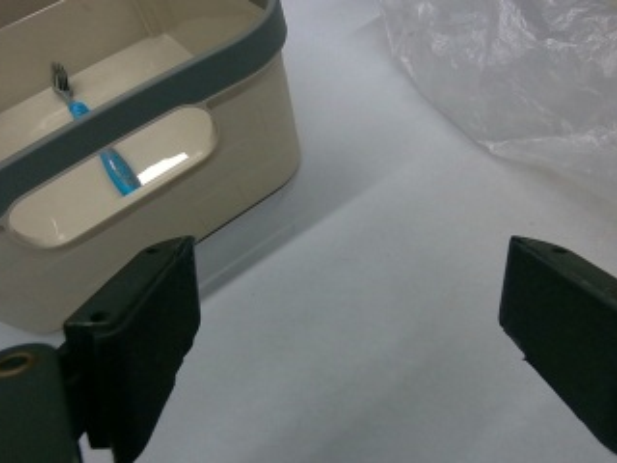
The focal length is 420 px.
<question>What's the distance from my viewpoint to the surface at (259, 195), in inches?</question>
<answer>8.8 inches</answer>
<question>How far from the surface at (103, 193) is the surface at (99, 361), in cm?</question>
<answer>22.0 centimetres</answer>
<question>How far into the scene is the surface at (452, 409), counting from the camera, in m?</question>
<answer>0.149 metres</answer>
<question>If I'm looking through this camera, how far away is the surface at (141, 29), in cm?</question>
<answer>36.6 centimetres</answer>
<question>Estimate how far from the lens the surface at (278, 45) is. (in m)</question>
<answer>0.174 metres</answer>
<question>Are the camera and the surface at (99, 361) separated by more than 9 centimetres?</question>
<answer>no</answer>
